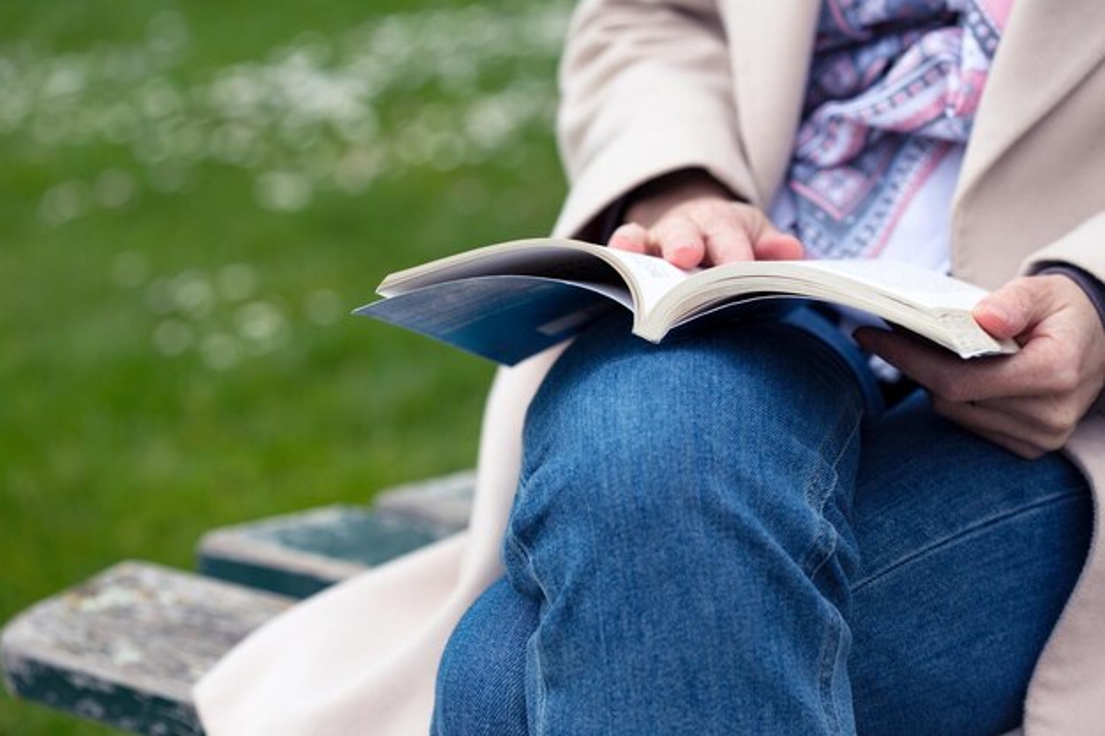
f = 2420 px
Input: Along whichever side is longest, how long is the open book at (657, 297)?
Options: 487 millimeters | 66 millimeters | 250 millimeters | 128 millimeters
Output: 250 millimeters
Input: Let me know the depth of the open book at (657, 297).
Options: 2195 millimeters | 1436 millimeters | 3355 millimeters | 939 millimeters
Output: 939 millimeters
